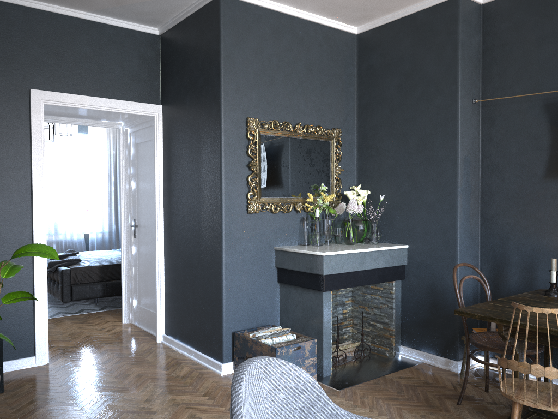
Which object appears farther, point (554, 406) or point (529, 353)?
point (529, 353)

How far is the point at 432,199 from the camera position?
13.1 feet

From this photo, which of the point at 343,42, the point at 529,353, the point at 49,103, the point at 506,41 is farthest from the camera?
the point at 343,42

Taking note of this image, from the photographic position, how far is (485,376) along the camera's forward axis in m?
3.38

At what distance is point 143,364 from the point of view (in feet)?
13.2

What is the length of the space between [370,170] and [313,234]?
2.96ft

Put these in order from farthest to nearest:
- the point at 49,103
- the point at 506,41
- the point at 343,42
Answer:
the point at 343,42
the point at 49,103
the point at 506,41

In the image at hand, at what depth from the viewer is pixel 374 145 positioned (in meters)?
4.48

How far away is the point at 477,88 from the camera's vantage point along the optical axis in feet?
12.9

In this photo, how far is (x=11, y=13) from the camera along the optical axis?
386cm

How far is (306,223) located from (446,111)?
146 cm

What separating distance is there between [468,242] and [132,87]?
3264 mm

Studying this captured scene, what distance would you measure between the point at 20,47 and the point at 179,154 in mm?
1508

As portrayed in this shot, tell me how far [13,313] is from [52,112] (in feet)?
6.45

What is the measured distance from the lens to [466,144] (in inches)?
152

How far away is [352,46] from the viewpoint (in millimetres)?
4602

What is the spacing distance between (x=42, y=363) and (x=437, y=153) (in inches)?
146

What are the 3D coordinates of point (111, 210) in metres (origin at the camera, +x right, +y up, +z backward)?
(-3.07, 0.13, -8.87)

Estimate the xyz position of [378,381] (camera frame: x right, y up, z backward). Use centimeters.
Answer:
(75, -123, -364)

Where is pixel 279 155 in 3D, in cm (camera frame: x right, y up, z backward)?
(1, 52, -407)

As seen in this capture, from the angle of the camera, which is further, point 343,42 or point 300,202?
point 343,42

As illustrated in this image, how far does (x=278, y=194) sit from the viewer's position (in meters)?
4.08

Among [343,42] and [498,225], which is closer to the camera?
[498,225]
